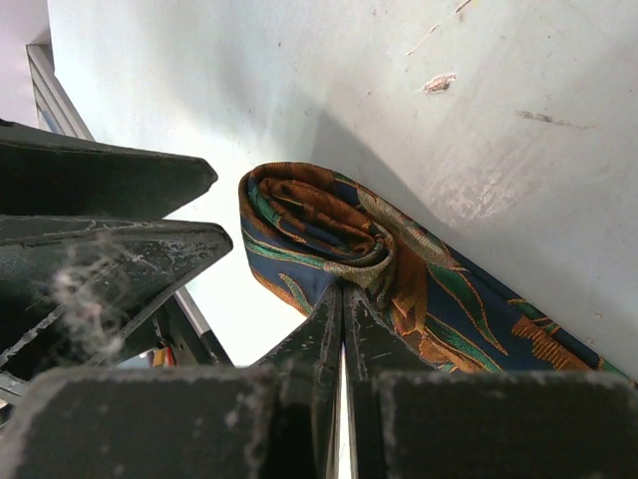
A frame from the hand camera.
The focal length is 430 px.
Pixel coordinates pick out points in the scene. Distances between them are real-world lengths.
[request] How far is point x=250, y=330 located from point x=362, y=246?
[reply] 14.9 cm
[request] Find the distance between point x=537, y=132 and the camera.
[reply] 10.4 cm
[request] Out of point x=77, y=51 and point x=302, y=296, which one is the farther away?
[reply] point x=77, y=51
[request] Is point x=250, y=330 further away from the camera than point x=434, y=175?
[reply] yep
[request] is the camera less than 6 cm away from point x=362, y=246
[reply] nope
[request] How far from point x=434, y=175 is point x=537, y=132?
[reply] 3.4 cm
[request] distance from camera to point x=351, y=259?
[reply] 13.8 cm
